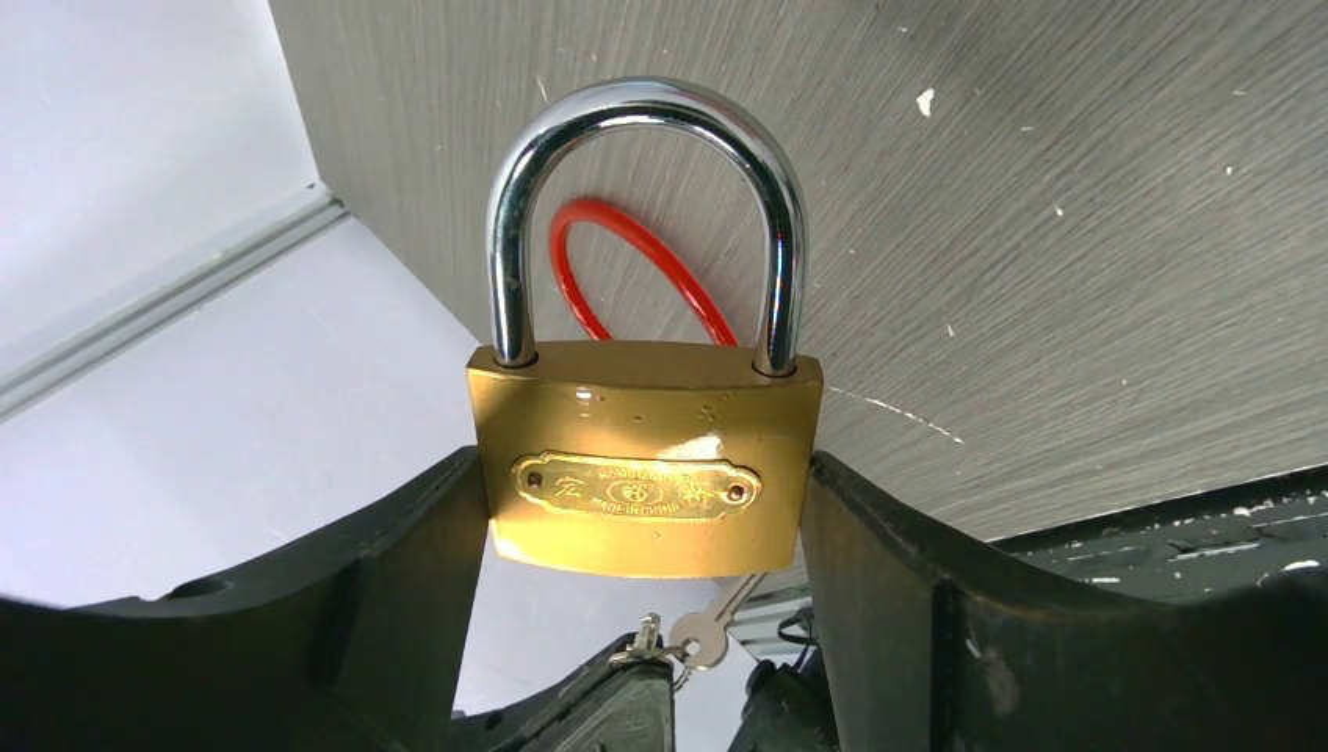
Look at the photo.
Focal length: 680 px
> To get the brass padlock over to the key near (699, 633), would it have to move closer to the camera or farther from the camera?
Farther.
> To get to the steel shackle, does the key need to travel up or down in the frame?
Up.
> I'm curious, is the brass padlock narrower than 3 cm? Reply YES or NO.
NO.
> If the brass padlock near (647, 434) marks the destination, how far should the steel shackle near (628, 102) travel left/right, up/down and forward/back as the camera sees it?
Right: 0.3 cm, down: 5.2 cm and forward: 2.4 cm.
